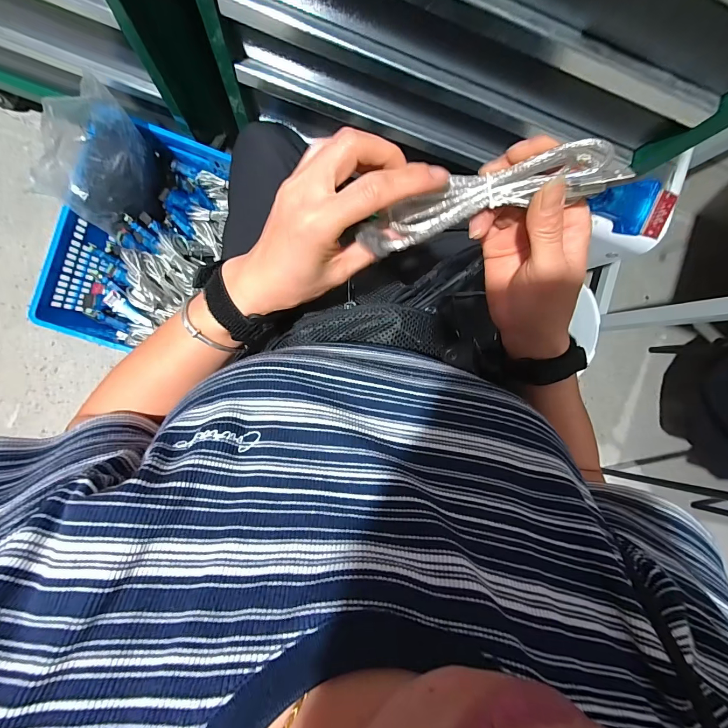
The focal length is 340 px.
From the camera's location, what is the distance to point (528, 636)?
15.3 cm

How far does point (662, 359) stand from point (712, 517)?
0.922 meters

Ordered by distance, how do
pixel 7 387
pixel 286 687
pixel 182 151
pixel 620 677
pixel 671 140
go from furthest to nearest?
pixel 7 387
pixel 182 151
pixel 671 140
pixel 620 677
pixel 286 687

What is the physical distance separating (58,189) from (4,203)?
50.9 cm

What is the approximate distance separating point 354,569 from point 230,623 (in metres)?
0.053

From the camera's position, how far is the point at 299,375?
0.222 meters

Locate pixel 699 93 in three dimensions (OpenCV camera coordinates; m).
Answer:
(0.380, -0.306, 0.387)

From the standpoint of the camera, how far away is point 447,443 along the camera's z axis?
21.7 cm

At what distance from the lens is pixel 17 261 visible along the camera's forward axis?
0.930m

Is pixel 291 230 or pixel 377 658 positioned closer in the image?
pixel 377 658

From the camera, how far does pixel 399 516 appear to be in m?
0.179

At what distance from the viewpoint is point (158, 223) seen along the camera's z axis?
779 millimetres

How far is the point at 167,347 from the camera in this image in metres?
0.297

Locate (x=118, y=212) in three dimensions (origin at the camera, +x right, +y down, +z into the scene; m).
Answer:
(-0.514, -0.317, 0.716)

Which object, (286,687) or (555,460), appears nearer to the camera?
(286,687)

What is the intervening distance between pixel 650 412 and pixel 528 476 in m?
1.303

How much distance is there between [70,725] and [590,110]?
726mm

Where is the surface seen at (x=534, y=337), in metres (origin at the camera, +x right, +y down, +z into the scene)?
(0.129, -0.020, 0.258)

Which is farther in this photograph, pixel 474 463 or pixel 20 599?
pixel 474 463

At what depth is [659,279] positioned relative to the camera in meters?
1.176

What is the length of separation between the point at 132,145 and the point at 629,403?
1.550m

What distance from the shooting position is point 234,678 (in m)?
0.125

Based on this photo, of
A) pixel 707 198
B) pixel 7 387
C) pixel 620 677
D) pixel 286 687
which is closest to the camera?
pixel 286 687
